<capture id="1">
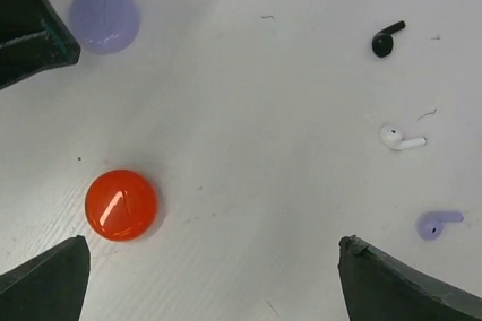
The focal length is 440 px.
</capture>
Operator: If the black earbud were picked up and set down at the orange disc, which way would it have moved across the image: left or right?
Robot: left
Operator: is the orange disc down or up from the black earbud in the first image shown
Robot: down
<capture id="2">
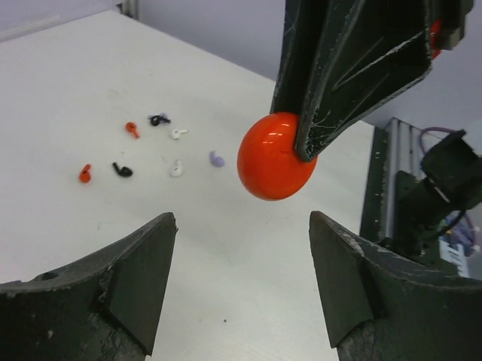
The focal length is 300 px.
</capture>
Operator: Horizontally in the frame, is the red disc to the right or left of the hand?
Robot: right
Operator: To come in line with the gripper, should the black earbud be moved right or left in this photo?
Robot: right
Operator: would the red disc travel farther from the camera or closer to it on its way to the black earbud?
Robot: farther
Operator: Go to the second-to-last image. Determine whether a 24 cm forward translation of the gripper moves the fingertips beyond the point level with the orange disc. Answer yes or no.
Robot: yes
